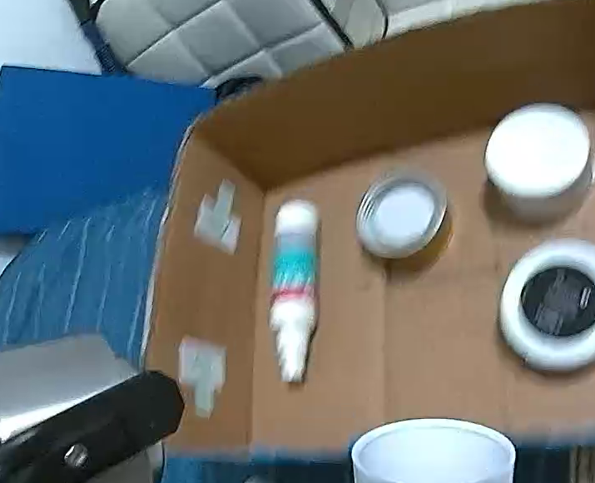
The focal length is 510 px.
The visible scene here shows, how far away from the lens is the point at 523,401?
0.886ft

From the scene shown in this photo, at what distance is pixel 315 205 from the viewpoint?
16.76 inches

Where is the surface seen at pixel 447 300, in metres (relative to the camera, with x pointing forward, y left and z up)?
(0.327, -0.098, -0.038)

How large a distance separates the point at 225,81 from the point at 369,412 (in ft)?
2.73

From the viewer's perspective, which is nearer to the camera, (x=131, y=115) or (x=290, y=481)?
(x=290, y=481)

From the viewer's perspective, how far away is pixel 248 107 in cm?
37.8

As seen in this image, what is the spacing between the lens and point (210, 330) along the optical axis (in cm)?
37.3

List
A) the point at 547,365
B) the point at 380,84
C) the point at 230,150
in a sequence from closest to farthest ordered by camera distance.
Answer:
the point at 547,365, the point at 380,84, the point at 230,150

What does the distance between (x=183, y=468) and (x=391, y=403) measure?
0.20m

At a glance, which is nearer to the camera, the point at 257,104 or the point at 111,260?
the point at 257,104

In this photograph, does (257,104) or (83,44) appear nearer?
(257,104)

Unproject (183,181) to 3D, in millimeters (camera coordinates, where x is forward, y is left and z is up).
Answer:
(386, 87, 48)

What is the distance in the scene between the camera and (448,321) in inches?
12.59

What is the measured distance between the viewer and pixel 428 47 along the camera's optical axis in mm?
310

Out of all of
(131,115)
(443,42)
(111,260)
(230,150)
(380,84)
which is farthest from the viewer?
(131,115)

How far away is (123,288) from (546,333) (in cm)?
43.1

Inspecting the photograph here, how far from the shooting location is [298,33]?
0.90m

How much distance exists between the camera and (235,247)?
41.8cm

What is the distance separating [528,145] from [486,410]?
0.17m

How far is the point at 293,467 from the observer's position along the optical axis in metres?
0.34

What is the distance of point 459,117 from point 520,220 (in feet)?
0.31

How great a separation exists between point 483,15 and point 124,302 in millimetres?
428

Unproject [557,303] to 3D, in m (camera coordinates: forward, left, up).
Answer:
(0.254, -0.141, -0.029)
